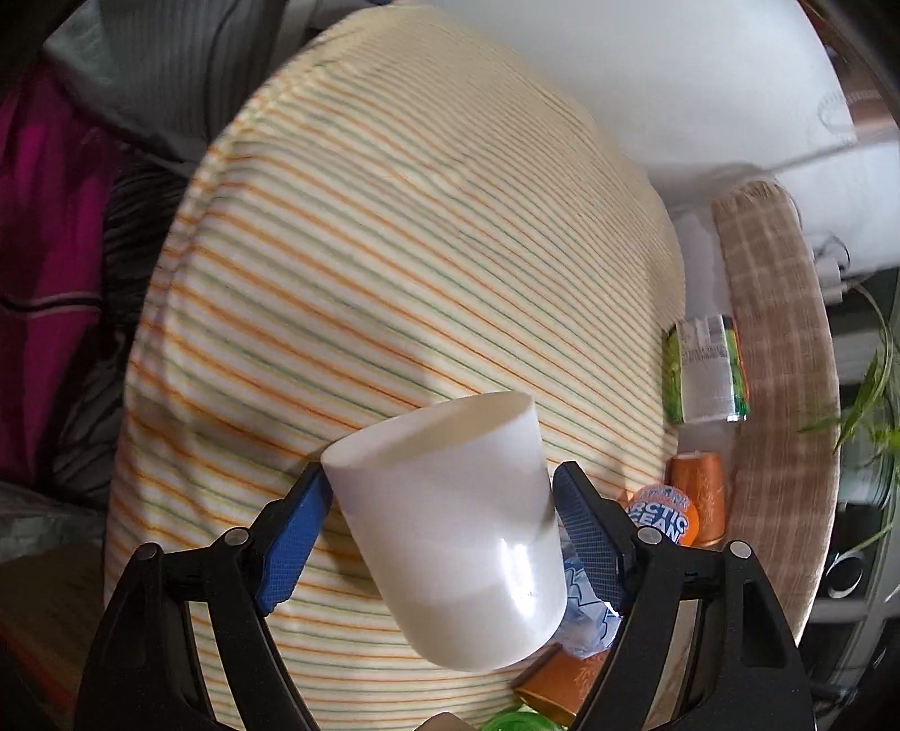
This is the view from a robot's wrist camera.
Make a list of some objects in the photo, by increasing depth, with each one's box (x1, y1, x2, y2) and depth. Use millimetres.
blue white plastic wrapper: [552, 526, 622, 659]; 130 mm
orange cylindrical container: [626, 485, 700, 546]; 182 mm
green snack package: [663, 315, 749, 425]; 236 mm
orange cylindrical container: [667, 452, 727, 547]; 236 mm

